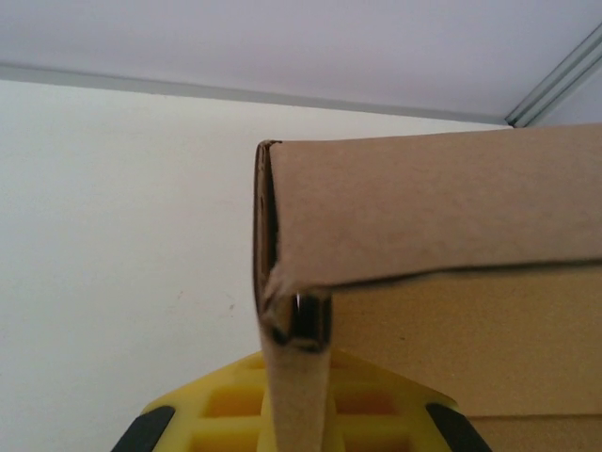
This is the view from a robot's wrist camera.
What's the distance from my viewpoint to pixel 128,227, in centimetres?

28.5 cm

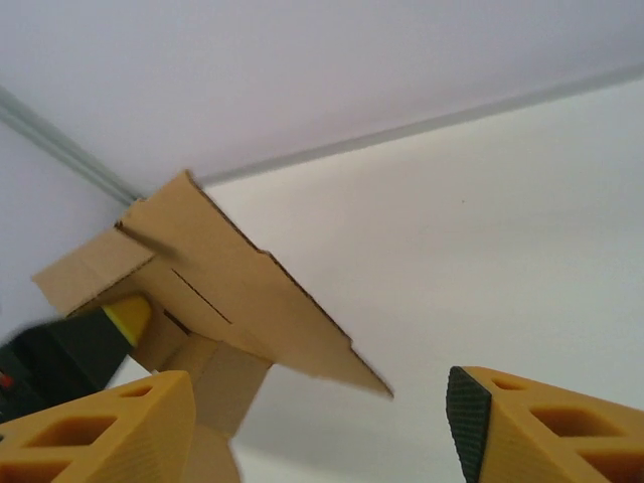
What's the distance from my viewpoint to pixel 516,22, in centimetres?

39.6 cm

